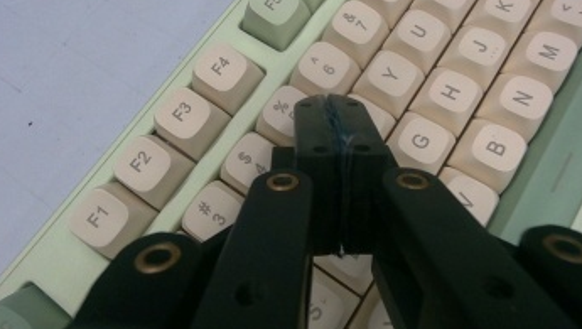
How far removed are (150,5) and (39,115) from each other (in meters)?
0.072

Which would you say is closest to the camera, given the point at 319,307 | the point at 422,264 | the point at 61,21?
the point at 422,264

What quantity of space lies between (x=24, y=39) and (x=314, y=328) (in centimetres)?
19.4

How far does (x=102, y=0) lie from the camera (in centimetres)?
18.5

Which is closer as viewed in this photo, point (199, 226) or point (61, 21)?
point (199, 226)

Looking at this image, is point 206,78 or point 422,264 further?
point 206,78

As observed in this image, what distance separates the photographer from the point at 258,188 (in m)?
0.077

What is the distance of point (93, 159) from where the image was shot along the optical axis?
0.519ft

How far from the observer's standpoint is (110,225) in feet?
0.349

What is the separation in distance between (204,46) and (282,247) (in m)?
0.091

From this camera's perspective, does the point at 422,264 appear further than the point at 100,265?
No

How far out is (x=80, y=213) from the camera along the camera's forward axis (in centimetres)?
10.7

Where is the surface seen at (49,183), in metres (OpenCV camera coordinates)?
(-0.101, 0.008, 0.157)

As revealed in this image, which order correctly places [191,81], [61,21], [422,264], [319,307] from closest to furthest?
[422,264], [319,307], [191,81], [61,21]

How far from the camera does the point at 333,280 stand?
0.100 m

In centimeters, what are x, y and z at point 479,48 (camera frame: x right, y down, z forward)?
(6.0, -3.7, 11.2)

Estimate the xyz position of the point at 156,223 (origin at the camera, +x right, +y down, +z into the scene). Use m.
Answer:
(-0.040, 0.018, 0.113)

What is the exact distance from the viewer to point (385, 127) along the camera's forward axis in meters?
0.111

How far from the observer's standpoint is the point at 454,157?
0.107m

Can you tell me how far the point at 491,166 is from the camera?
3.99 inches

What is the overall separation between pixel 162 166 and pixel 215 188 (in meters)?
0.017
